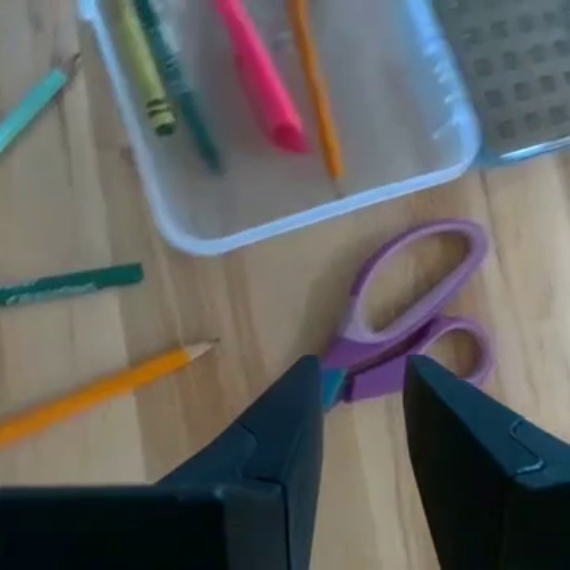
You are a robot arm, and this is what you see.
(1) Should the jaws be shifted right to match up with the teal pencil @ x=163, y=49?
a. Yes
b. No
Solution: b
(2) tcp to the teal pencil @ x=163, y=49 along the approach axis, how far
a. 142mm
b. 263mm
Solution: a
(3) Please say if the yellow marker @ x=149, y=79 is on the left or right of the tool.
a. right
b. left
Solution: b
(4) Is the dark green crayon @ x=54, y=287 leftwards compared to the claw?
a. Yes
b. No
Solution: a
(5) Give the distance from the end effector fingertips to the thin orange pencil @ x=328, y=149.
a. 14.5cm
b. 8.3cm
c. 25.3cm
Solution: a
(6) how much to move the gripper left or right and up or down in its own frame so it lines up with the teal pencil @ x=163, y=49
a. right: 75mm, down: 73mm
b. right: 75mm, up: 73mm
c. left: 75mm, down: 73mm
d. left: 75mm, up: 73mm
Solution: d
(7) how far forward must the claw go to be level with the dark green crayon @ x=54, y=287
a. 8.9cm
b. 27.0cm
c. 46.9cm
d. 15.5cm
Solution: a
